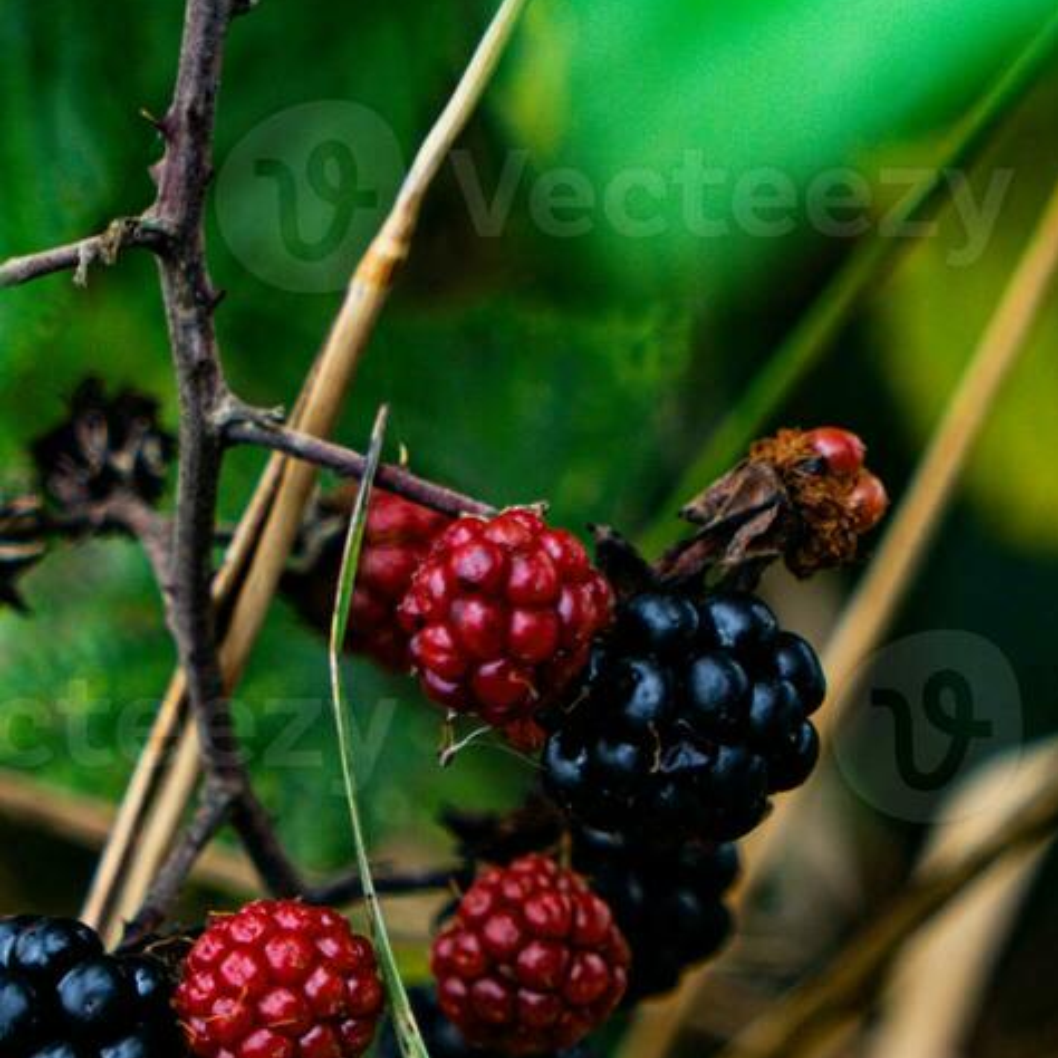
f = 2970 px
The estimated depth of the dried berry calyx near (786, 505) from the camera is 197 millimeters.
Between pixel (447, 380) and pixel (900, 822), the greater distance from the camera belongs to pixel (900, 822).
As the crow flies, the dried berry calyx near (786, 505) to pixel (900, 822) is 186 millimeters.
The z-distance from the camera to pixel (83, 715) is 302 millimeters.
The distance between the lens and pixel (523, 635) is 188 millimeters.
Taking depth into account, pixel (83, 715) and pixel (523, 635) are 124 millimeters apart.
